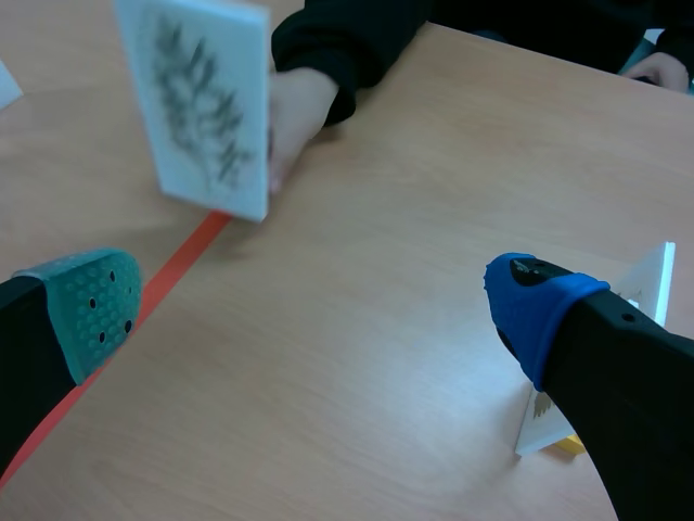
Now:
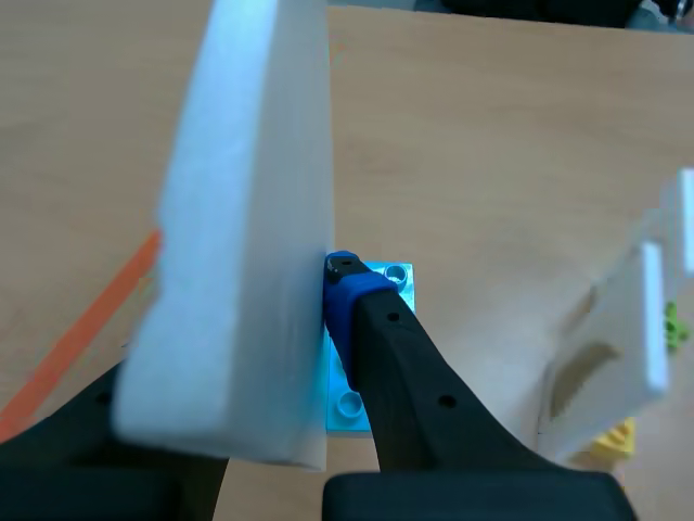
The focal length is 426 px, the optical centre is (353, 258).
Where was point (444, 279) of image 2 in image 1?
[456, 288]
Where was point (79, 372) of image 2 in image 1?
[145, 330]
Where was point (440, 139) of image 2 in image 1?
[464, 159]
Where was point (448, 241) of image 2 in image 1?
[463, 255]
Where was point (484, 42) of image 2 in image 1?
[512, 69]
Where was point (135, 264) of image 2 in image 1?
[190, 239]
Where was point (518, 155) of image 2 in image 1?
[530, 185]
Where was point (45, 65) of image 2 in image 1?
[94, 24]
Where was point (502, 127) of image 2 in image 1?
[519, 156]
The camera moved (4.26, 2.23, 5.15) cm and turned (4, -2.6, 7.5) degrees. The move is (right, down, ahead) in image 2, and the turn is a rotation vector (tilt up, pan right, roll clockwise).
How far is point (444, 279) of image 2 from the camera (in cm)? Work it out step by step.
In image 1: (456, 288)
Lens distortion: small
Corrected for the turn = (456, 288) rotated by (-4, 2.6, -7.5) degrees = (482, 303)
Disparity in x = 482 − 444 = 38 px
Pixels from centre = 482 − 353 = 129 px
Depth = (focal length × move right − pixels from centre × move ahead) ÷ disparity = (426 × 4.26 − 129 × 5.15) ÷ 38 = (1814.76 − 664.35) ÷ 38 = 1150.41 ÷ 38 = 30.3 cm
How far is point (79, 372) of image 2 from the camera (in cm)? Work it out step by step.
In image 1: (145, 330)
Lens distortion: small
Corrected for the turn = (145, 330) rotated by (-4, 2.6, -7.5) degrees = (178, 384)
Disparity in x = 178 − 79 = 99 px
Pixels from centre = 178 − 353 = -175 px
Depth = (focal length × move right − pixels from centre × move ahead) ÷ disparity = (426 × 4.26 − (-175) × 5.15) ÷ 99 = (1814.76 − (-901.25)) ÷ 99 = 2716.01 ÷ 99 = 27.4 cm
